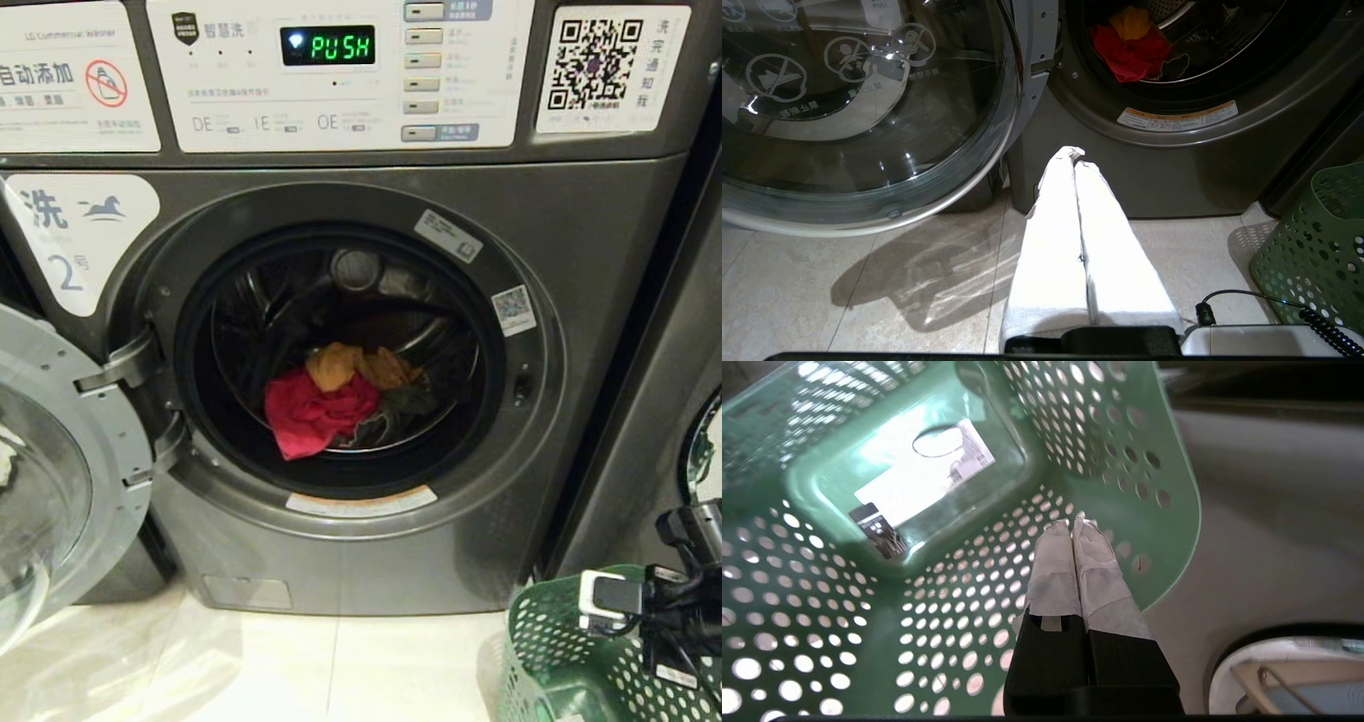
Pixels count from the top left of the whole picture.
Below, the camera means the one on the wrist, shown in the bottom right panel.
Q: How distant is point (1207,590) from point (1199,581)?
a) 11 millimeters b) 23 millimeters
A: a
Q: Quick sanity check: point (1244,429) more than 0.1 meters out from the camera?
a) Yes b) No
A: a
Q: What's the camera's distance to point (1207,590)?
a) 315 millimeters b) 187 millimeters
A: a
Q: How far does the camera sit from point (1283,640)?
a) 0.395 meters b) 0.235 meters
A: b
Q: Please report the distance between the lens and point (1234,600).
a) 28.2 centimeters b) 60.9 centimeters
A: a
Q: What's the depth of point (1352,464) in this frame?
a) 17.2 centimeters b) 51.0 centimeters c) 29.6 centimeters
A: a
